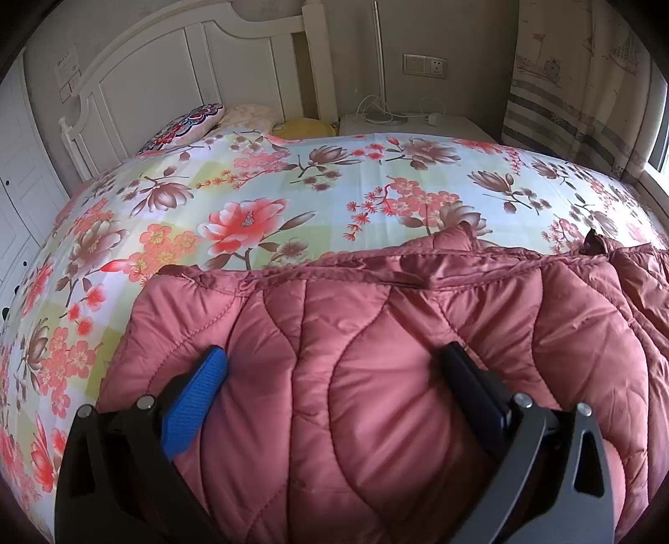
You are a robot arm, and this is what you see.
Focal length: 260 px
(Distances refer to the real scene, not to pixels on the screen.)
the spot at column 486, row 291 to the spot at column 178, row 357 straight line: 151mm
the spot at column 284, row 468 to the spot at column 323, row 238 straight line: 156mm
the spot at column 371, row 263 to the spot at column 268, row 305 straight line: 56mm
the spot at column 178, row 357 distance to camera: 100mm
